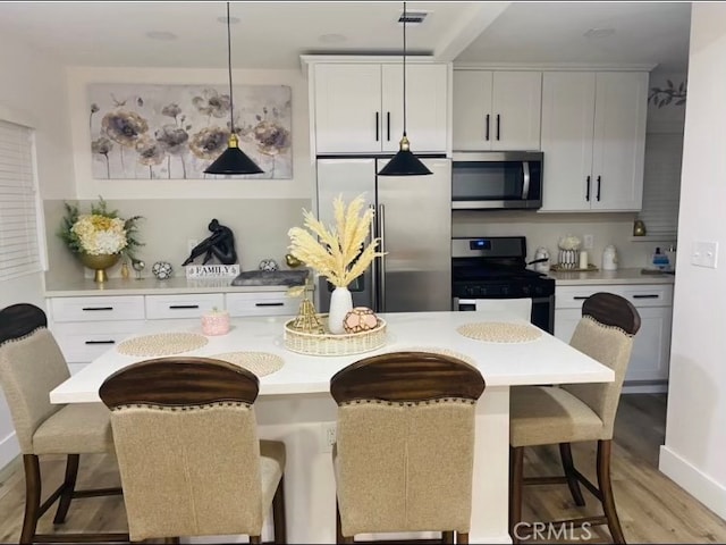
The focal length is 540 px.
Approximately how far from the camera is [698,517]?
7.72 ft

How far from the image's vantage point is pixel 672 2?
8.63 feet

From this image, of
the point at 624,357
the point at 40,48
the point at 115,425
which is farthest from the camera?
the point at 40,48

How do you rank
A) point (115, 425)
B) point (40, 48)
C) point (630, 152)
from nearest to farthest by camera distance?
1. point (115, 425)
2. point (40, 48)
3. point (630, 152)

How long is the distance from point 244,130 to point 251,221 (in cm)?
68

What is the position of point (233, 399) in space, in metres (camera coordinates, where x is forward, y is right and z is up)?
(1.44, -0.35, -0.34)

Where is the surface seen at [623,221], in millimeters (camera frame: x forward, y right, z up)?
(4301, 2085, 404)

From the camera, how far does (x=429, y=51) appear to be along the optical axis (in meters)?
3.45

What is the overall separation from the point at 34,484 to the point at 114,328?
62.1 inches

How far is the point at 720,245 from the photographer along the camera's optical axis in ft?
7.65

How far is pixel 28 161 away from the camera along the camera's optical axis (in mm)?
3291

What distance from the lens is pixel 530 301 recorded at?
361 centimetres

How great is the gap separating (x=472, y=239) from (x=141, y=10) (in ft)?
8.74

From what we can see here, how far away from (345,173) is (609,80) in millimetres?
2089

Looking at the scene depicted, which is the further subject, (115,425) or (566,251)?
(566,251)

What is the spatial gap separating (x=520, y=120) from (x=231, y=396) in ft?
10.5

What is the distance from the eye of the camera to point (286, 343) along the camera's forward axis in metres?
2.12

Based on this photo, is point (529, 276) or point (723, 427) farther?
point (529, 276)

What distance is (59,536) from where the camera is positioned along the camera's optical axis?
2051 millimetres

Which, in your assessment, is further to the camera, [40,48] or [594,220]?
[594,220]

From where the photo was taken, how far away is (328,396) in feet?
6.60

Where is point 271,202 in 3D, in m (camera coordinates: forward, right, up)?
(4.09, -0.70, 0.53)

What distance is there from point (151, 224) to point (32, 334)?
6.56 ft
